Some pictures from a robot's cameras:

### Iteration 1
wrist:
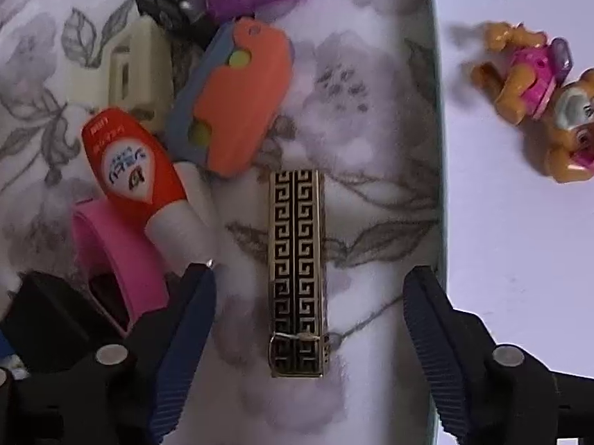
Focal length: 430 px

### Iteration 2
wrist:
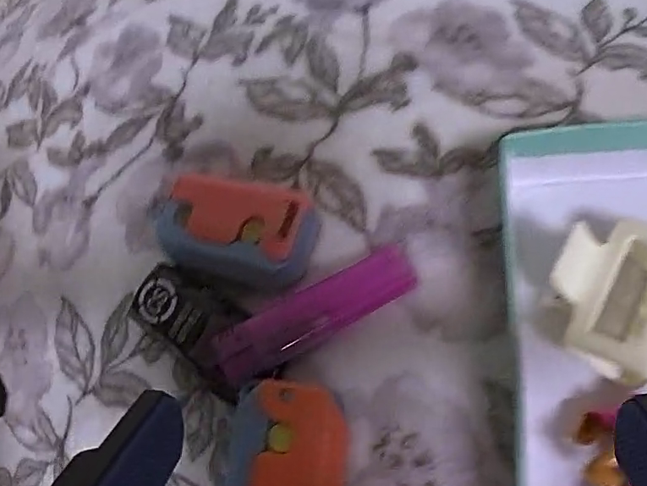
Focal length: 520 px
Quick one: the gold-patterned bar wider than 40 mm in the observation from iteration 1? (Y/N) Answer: N.
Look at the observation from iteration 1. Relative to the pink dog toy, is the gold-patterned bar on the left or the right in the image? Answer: Left.
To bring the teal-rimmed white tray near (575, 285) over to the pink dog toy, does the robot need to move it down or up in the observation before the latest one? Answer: Up.
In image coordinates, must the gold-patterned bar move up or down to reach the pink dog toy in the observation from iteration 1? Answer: Up.
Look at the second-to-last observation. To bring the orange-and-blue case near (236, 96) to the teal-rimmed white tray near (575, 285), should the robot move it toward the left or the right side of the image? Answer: Right.
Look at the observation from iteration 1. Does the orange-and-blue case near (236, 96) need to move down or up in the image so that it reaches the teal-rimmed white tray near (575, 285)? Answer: Down.
